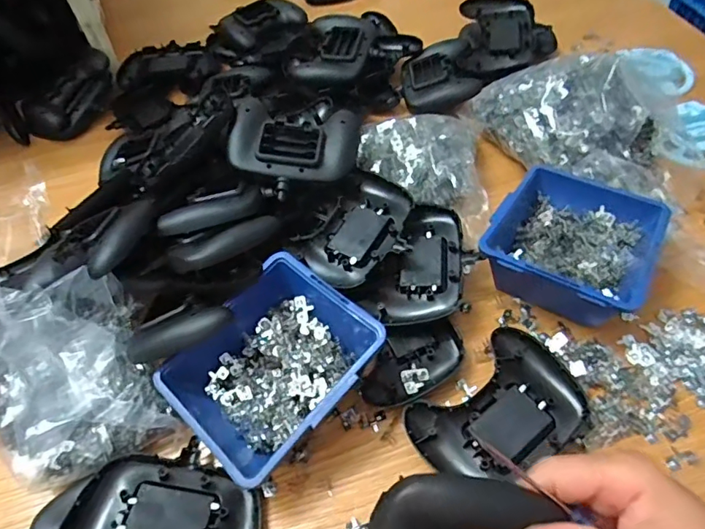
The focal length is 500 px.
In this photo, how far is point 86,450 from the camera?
1.181ft

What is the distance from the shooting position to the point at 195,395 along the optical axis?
37.6 cm

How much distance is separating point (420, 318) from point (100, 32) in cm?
56.4

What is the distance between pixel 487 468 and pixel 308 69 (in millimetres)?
473

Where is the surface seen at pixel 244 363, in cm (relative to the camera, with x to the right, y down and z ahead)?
(-8.7, 7.9, 39.6)

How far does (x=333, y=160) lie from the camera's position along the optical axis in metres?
0.45

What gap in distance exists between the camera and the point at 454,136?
497mm

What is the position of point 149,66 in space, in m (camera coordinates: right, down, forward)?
(-0.270, -0.263, 0.660)

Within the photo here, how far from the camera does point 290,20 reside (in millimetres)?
724

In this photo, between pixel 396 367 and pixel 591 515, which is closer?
pixel 591 515

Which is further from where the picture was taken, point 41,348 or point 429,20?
point 429,20

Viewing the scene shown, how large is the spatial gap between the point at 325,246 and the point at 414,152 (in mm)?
137

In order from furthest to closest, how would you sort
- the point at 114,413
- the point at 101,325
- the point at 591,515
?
the point at 101,325
the point at 114,413
the point at 591,515

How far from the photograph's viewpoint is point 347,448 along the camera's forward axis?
369mm

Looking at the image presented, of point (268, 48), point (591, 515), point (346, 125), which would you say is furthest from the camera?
point (268, 48)

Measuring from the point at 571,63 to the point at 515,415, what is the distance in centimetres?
35.3

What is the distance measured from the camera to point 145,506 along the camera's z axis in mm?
334

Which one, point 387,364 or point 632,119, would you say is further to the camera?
point 632,119

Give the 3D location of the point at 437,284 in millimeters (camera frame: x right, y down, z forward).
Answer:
(71, 17, 412)

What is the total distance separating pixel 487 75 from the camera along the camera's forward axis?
1.999 feet

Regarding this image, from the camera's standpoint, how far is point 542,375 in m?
0.37

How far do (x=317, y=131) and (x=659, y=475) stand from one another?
36.5cm

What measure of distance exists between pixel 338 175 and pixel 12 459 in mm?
335
